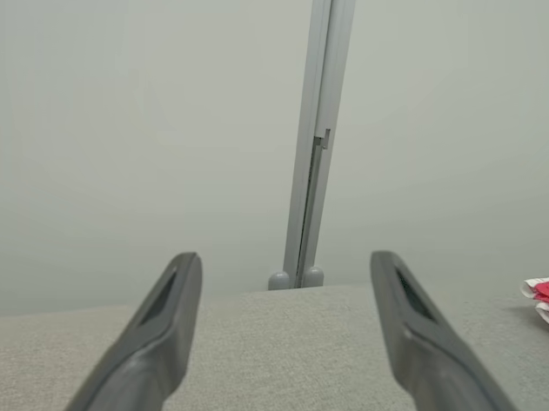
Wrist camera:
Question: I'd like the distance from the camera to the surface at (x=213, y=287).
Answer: 755 millimetres.

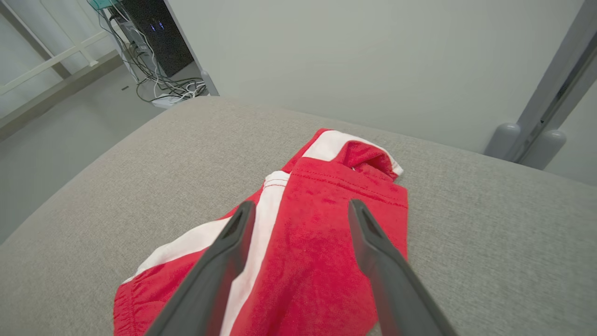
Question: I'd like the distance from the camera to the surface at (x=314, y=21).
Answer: 496 millimetres.

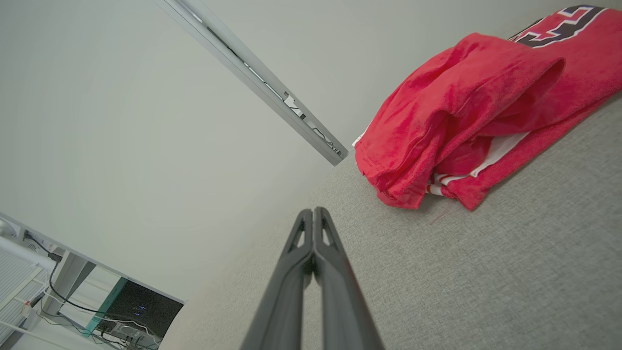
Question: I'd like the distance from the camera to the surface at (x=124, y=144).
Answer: 699 millimetres.

